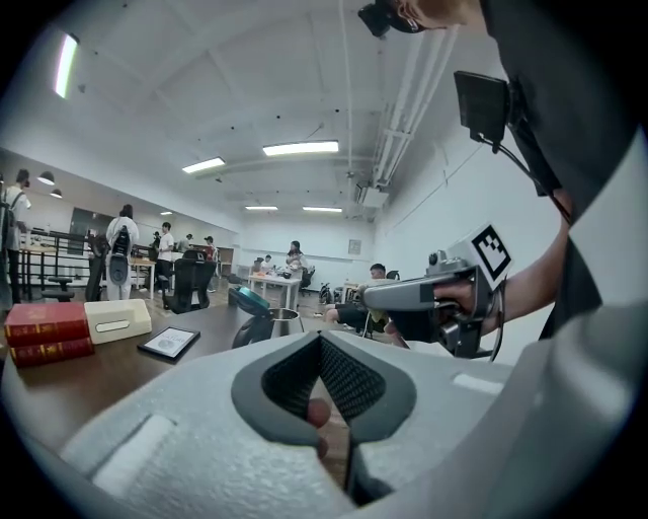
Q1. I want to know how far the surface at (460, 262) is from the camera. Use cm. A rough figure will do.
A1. Somewhere near 14 cm.

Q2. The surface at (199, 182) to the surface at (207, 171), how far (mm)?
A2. Just about 718 mm.

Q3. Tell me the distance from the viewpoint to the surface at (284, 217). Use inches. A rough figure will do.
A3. Estimated at 229 in.

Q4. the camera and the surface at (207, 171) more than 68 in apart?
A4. Yes.

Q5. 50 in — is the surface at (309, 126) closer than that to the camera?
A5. No.

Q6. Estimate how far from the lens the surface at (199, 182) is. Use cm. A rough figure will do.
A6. The camera is 404 cm from the surface at (199, 182).

